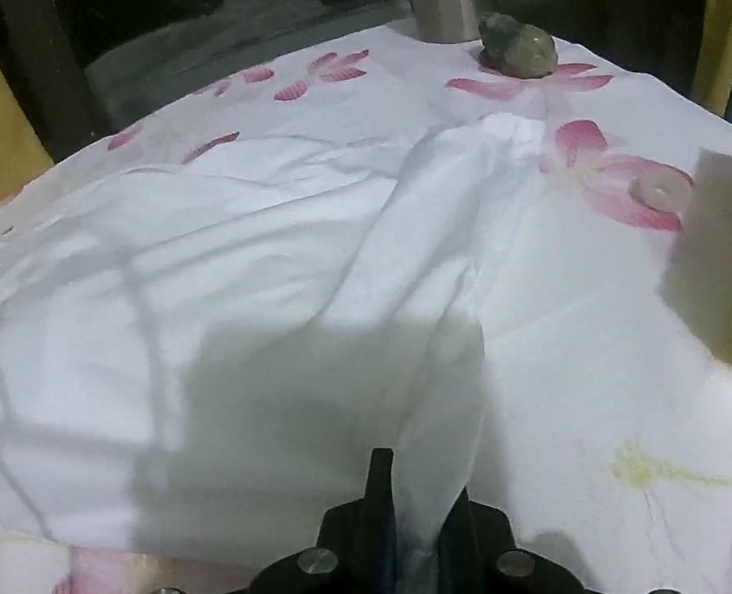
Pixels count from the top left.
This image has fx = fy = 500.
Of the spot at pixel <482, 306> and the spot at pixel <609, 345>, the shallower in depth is the spot at pixel <609, 345>.
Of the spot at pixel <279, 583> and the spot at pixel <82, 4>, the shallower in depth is the spot at pixel <279, 583>.
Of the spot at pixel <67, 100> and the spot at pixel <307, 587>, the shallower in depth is the spot at pixel <307, 587>.
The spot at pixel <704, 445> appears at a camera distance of 105 millimeters.
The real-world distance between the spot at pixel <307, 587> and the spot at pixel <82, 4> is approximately 655 millimeters.
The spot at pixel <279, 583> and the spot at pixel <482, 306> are 113 millimeters apart.
